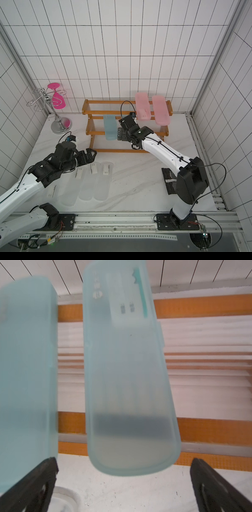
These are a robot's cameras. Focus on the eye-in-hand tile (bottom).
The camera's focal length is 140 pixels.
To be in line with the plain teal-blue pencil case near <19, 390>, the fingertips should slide 4 in to the left.
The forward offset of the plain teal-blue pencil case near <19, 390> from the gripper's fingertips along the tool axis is 2 in.
